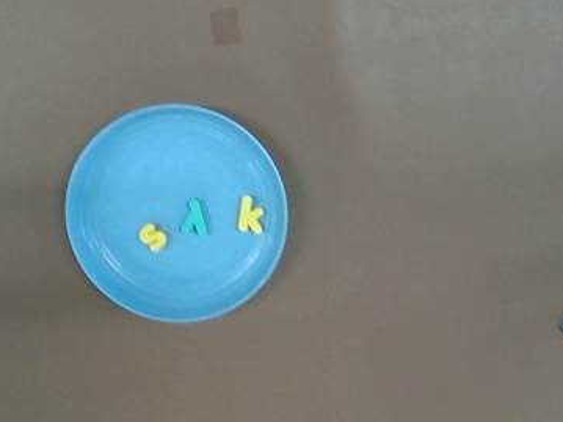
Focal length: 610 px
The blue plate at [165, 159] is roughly 20 centimeters across.
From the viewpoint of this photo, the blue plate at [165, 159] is 55 centimeters away.
